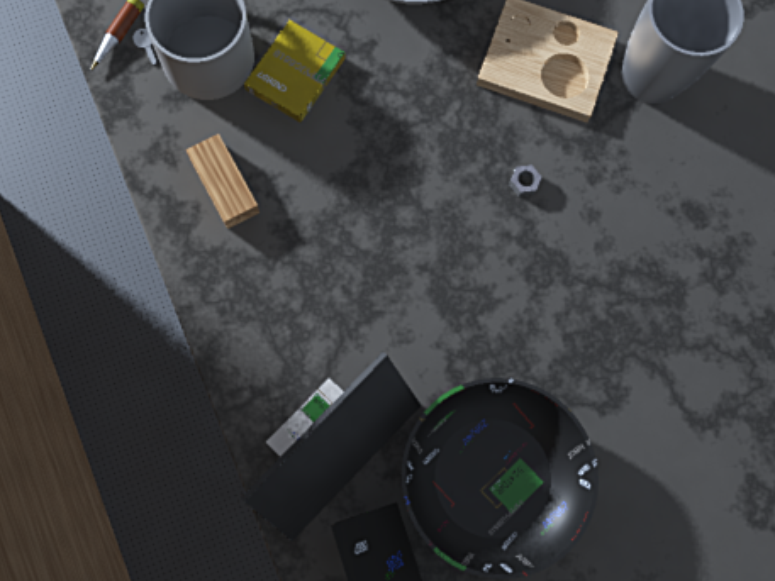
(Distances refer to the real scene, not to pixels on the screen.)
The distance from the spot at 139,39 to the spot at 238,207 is 8.2 inches.
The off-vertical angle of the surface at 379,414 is 30°.
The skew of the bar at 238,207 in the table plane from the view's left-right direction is 61°.
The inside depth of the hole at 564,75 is 0.5 inches.
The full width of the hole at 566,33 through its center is 1.1 inches.
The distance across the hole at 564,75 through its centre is 1.9 inches.
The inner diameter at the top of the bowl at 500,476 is 6.4 inches.
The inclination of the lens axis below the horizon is 77°.
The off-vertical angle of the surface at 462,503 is 90°.
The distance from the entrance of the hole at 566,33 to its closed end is 0.4 inches.
